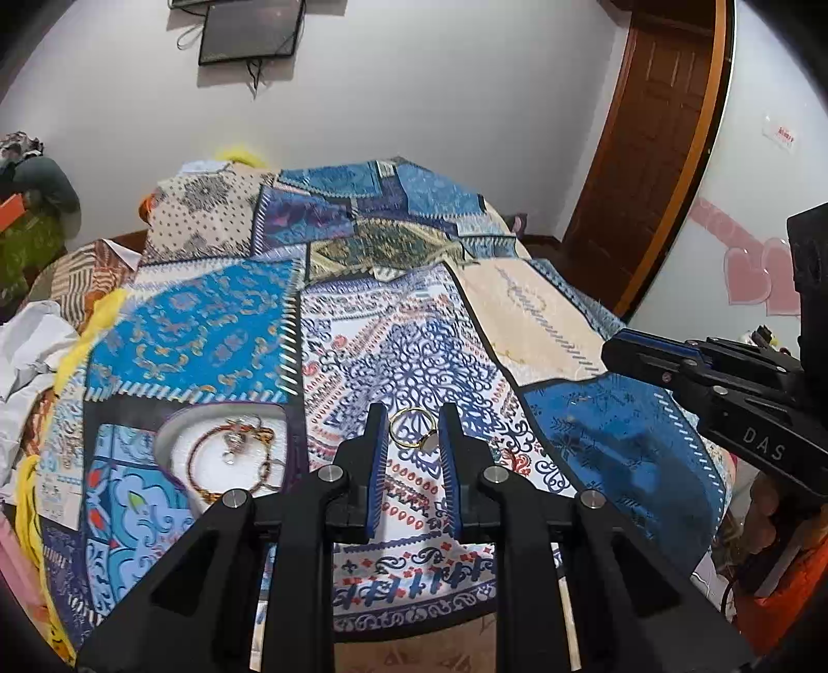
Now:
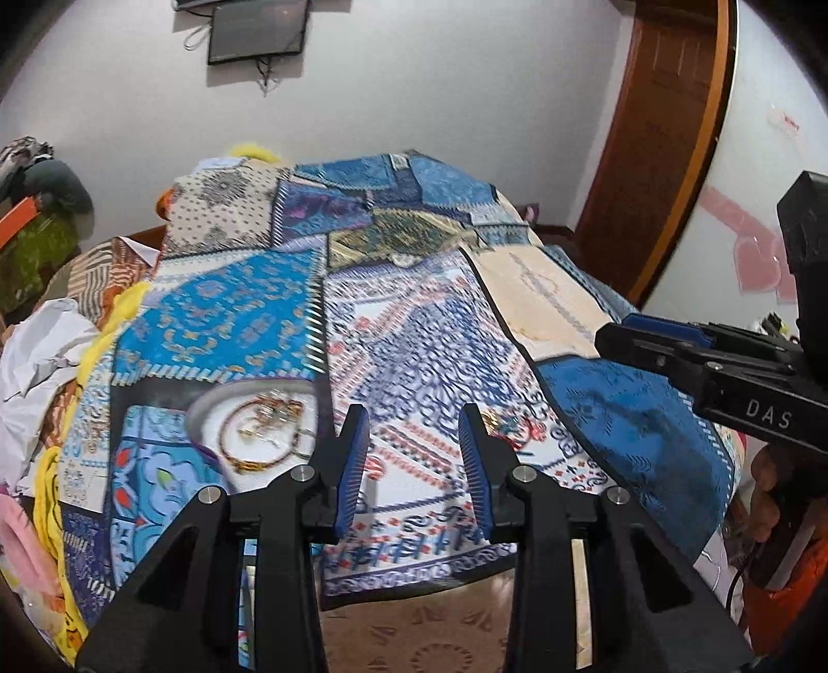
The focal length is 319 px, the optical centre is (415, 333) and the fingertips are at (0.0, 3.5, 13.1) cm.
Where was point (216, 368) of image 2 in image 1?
[187, 388]
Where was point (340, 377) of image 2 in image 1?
[315, 401]
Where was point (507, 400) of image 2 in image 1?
[489, 431]
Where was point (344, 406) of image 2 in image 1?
[318, 431]
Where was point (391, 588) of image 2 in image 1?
[364, 631]
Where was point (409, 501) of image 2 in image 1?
[383, 541]
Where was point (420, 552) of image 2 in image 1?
[395, 595]
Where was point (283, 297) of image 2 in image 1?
[258, 312]
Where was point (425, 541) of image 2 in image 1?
[399, 584]
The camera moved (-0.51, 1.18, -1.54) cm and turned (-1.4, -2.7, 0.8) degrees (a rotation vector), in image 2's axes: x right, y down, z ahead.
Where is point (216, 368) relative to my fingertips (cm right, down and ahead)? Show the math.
Match in image 1: (187, 388)
Lens distortion: too large to triangulate
Depth ≈ 23.4 cm
Right of the camera ≈ -17.1 cm
Down from the camera ≈ 3.0 cm
Offset = (right, down, depth) - fingertips = (-17.1, 3.0, 23.4) - (0.0, 3.5, 13.1) = (-17.1, -0.5, 10.3) cm
Between the fingers? no
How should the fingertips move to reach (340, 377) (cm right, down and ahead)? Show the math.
Match in image 1: (315, 401)
Lens distortion: too large to triangulate
Depth ≈ 25.9 cm
Right of the camera = (x - centre x) · depth / focal length = (340 - 415) · 25.9 / 319 = -6.1 cm
Down from the camera = (y - centre y) · depth / focal length = (377 - 333) · 25.9 / 319 = 3.6 cm
Offset = (right, down, depth) - fingertips = (-6.1, 3.6, 25.9) - (0.0, 3.5, 13.1) = (-6.1, 0.1, 12.8) cm
Between the fingers? no
